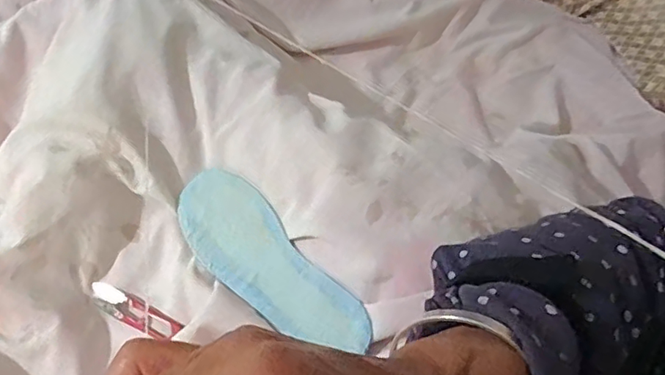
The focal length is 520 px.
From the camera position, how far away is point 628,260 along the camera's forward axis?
26.7 cm

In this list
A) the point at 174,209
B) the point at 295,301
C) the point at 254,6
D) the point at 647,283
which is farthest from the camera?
the point at 254,6

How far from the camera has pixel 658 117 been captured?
2.639 feet

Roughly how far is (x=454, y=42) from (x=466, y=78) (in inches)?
3.57

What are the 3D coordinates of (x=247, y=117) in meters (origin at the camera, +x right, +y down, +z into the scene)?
(-0.091, -0.074, 0.556)

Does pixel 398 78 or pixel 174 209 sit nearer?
pixel 174 209

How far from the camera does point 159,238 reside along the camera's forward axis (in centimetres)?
50.8

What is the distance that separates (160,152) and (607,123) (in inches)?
25.41

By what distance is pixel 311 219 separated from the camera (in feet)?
1.524

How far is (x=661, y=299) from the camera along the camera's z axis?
0.271 metres

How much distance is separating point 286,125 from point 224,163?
7.5 cm

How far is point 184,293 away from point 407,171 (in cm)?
23.3

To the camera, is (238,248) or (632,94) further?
(632,94)

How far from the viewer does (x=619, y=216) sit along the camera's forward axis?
1.003ft

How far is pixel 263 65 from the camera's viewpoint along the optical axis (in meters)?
0.618

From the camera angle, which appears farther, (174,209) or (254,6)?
(254,6)

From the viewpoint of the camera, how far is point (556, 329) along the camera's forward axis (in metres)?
0.208

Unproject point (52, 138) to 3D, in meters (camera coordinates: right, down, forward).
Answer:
(-0.280, -0.049, 0.519)

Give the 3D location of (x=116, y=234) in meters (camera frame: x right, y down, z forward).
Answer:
(-0.208, 0.045, 0.502)

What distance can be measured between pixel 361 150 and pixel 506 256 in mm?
262

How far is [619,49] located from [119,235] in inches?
35.05

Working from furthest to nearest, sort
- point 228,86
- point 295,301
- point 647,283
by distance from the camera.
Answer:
point 228,86 → point 295,301 → point 647,283

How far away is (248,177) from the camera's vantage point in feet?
1.711
